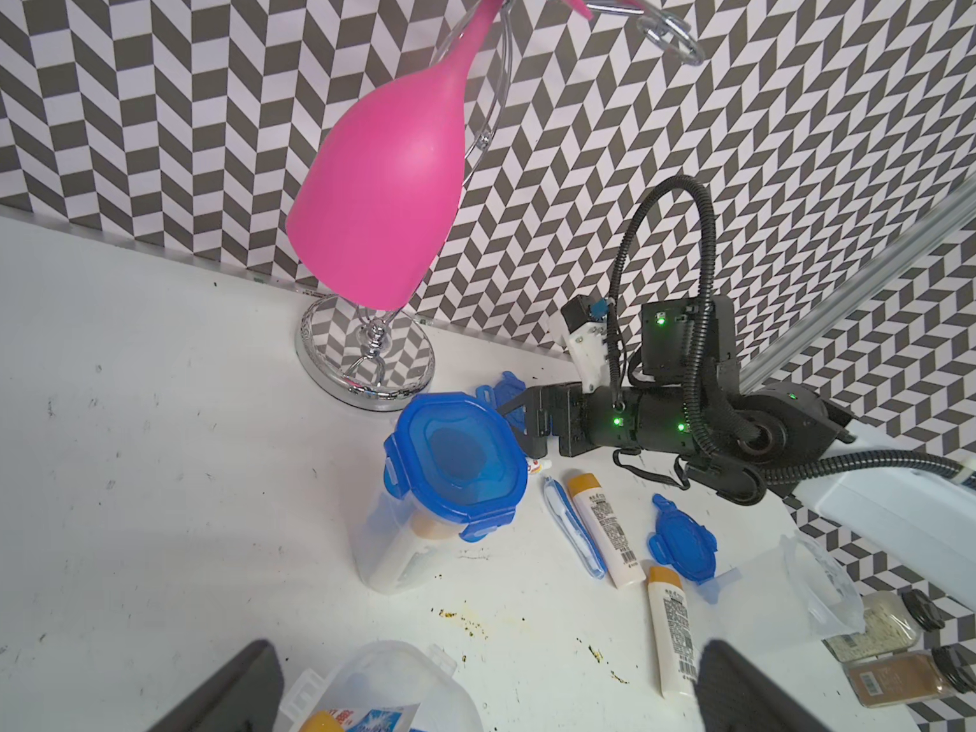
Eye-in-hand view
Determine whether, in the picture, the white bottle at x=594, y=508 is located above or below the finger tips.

The white bottle at x=594, y=508 appears above the finger tips in the picture.

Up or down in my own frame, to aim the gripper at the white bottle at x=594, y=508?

In the gripper frame, the vertical direction toward the white bottle at x=594, y=508 is down.

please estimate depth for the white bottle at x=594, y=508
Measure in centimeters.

The camera is 46.8cm from the white bottle at x=594, y=508.

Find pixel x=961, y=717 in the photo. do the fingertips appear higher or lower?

The fingertips are higher in the photo.

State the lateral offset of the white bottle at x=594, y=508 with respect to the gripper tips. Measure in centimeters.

Roughly 13.5cm to the right for the white bottle at x=594, y=508.

